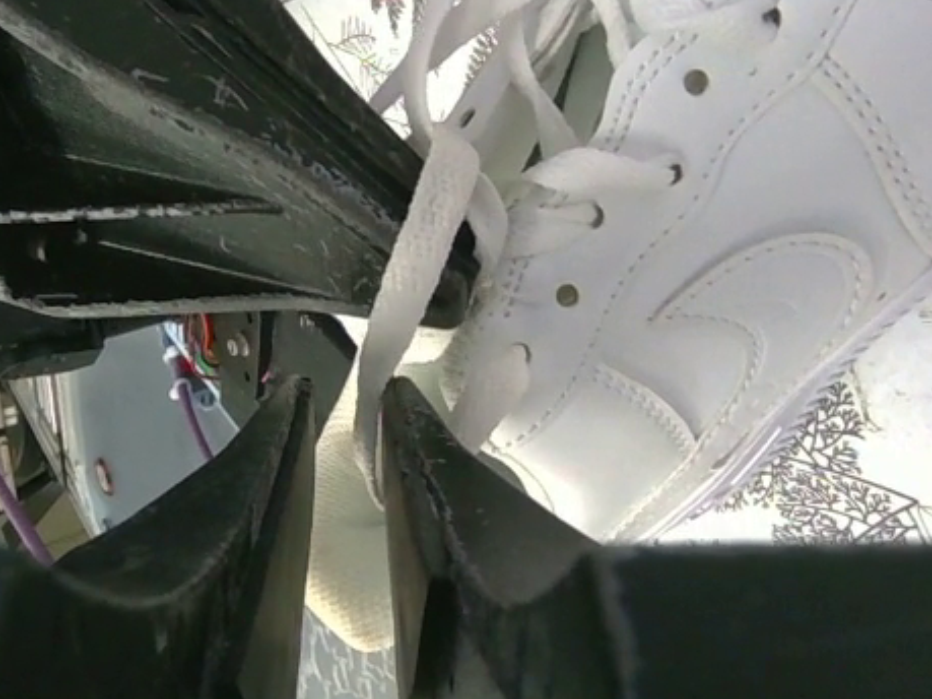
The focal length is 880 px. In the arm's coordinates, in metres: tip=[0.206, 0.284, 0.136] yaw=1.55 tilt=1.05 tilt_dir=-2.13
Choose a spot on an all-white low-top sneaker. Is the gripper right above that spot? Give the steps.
All-white low-top sneaker: at (853, 11)
Going straight down, the gripper lands at: (785, 234)
Offset right in the picture ≈ 0.038 m
Offset up in the picture ≈ 0.061 m
Picture right, in the arm's axes = (cos(yaw), sin(yaw)) = (cos(1.55), sin(1.55)) = (0.021, 1.000)
Picture up, in the arm's axes = (-sin(yaw), cos(yaw)) = (-1.000, 0.021)
Move = offset right × picture right + offset up × picture up = 0.038 × (0.021, 1.000) + 0.061 × (-1.000, 0.021) = (-0.060, 0.039) m
New position = tip + move = (0.206, 0.284) + (-0.060, 0.039) = (0.146, 0.323) m
Length of the move = √((-0.060)² + 0.039²) = 0.072 m
Lined up (within 0.02 m)? 0.072 ≥ 0.02, so no
